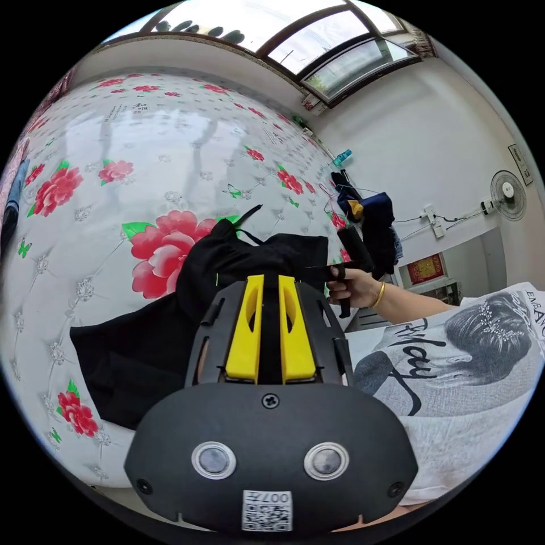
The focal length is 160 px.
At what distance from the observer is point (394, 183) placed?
108.7cm

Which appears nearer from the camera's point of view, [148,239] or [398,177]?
[148,239]

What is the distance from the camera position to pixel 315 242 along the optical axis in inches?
19.23

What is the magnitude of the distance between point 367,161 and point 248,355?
6.142 ft

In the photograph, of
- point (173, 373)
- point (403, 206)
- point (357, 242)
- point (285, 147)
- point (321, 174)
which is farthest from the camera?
point (403, 206)

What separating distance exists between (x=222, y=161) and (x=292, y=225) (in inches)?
10.99

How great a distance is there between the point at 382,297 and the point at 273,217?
1.102ft

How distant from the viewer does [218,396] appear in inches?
1.80

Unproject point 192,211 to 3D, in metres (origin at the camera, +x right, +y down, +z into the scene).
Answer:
(-0.159, -0.127, 0.272)

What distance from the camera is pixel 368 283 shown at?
29.6cm

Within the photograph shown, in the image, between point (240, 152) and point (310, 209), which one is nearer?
point (240, 152)

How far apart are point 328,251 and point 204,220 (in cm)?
43.0

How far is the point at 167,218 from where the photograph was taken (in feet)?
0.773

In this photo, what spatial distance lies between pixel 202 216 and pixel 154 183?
0.427ft

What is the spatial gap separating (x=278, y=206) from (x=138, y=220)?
0.363 metres

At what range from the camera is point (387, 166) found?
1.065 meters

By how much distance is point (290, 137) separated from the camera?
86.3cm

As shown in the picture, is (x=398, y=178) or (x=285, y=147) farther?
(x=398, y=178)

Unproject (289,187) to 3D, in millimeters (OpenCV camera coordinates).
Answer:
(54, -334, 537)

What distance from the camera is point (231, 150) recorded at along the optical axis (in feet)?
1.345

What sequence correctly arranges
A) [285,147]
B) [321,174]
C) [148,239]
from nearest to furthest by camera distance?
[148,239]
[285,147]
[321,174]

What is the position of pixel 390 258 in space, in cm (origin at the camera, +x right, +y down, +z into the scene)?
(76.4, -12.2, 88.3)

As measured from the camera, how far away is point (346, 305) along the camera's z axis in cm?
31.3
